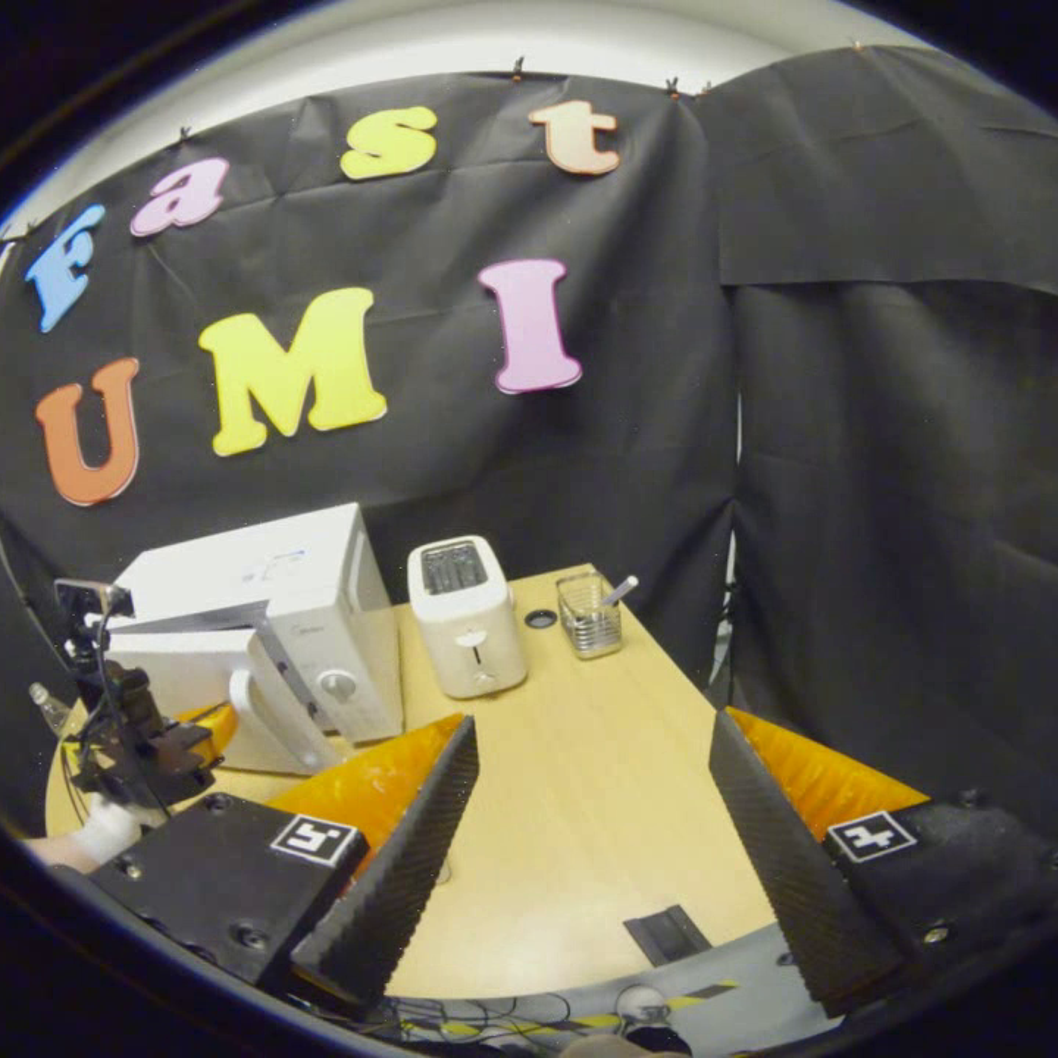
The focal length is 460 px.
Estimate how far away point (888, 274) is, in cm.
49.8
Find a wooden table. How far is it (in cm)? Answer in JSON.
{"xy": [570, 835], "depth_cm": 39.6}
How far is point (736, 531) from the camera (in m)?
1.138
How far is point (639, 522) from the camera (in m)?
1.062
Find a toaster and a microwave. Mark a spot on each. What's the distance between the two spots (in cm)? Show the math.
Toaster: at (463, 594), depth ~ 59.2 cm
Microwave: at (293, 581), depth ~ 44.6 cm
Gap across the image ~ 16.9 cm
Depth gap = 59.2 - 44.6 = 14.6 cm
Total distance = sqrt(gap across the image**2 + depth gap**2) = sqrt(16.9**2 + 14.6**2) = 22.3 cm
